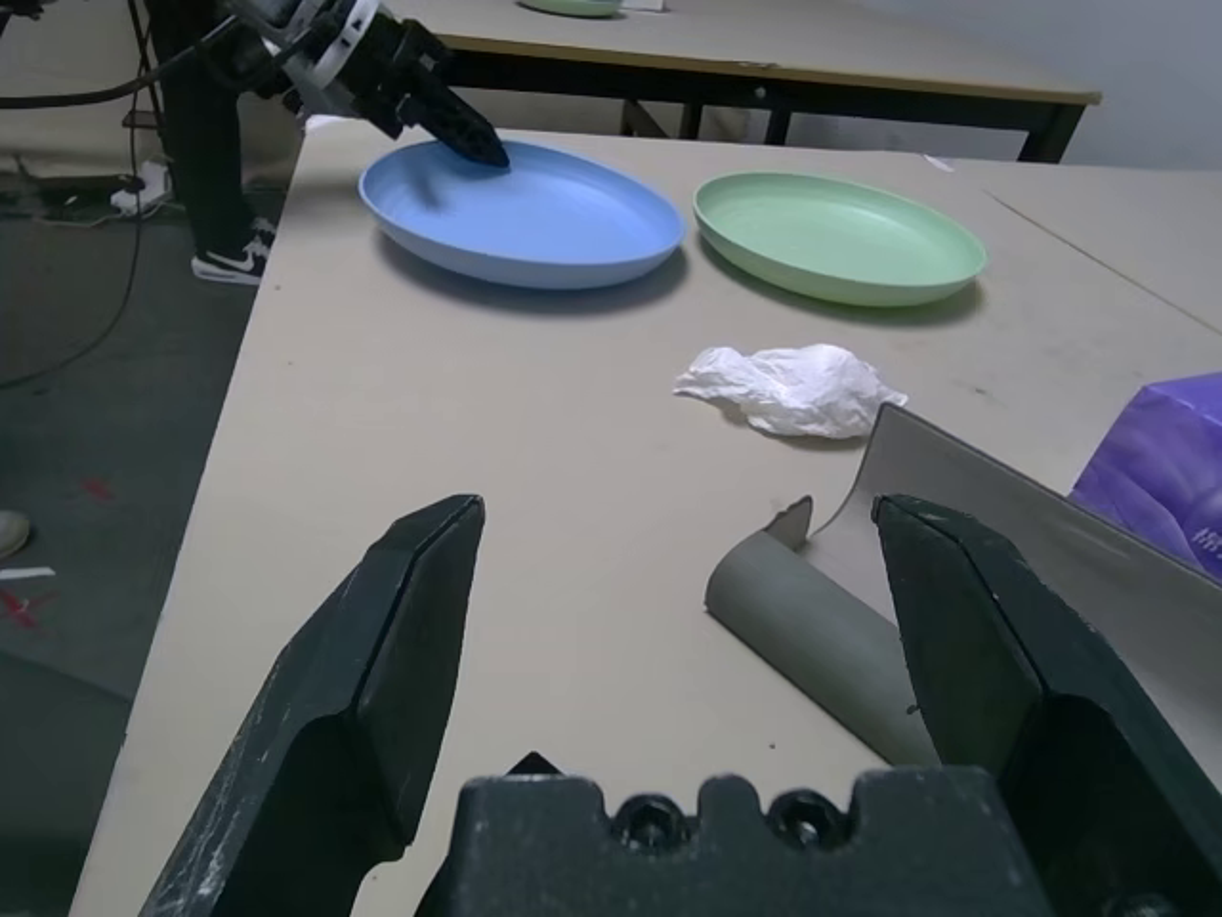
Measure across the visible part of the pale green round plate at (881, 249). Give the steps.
Actual size ≈ 18.4 cm
Opposite edges: (696, 212), (981, 269)
Apparent size = √((981 − 696)² + (269 − 212)²) = 291 px
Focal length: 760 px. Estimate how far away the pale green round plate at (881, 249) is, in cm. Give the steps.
Depth = focal length × actual size ÷ apparent size = 760 × 18.4 ÷ 291 = 48.1 cm
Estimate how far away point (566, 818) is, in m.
0.061
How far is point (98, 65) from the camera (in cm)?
203.4
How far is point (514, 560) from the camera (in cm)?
24.9
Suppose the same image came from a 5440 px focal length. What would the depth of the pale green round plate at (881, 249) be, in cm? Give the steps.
Depth = focal length × actual size ÷ apparent size = 5440 × 18.4 ÷ 291 = 344.0 cm
